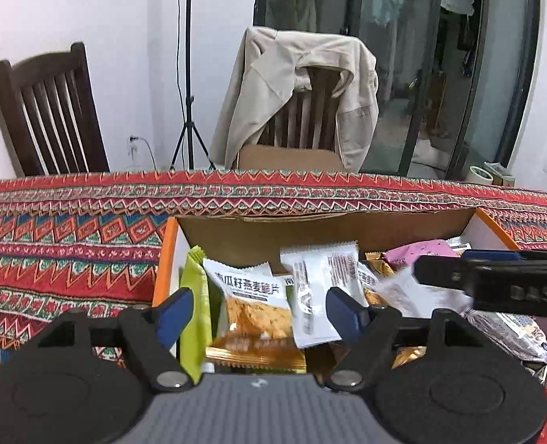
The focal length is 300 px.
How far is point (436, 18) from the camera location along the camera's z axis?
1.362m

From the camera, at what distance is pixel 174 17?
4.021ft

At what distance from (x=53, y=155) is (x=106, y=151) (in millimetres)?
450

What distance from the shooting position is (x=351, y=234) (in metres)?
0.264

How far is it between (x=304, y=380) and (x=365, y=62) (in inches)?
42.85

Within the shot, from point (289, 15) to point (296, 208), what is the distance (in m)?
1.806

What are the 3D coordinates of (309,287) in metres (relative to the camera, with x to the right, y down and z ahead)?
(0.026, 0.046, 0.203)

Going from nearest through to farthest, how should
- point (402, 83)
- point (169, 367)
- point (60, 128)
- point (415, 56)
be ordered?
1. point (169, 367)
2. point (60, 128)
3. point (415, 56)
4. point (402, 83)

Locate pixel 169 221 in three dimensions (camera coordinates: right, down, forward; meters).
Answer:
(-0.079, -0.001, 0.216)

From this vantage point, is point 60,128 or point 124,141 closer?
point 60,128

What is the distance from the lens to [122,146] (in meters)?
1.173

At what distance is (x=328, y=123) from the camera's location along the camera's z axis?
1048 mm

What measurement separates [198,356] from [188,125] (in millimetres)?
1457

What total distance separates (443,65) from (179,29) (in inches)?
125.68

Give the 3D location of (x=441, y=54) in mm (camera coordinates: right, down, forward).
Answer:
(2083, -2027, 2772)

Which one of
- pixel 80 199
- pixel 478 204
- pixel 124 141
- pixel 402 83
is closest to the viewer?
pixel 80 199

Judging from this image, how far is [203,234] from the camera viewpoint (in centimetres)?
23.6

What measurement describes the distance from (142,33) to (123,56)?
0.287 meters

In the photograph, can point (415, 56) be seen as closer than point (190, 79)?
No

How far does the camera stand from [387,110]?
232.2cm

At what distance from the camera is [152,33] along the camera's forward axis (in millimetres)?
1262

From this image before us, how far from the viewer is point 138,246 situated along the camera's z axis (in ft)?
0.946

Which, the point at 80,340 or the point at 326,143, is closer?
the point at 80,340
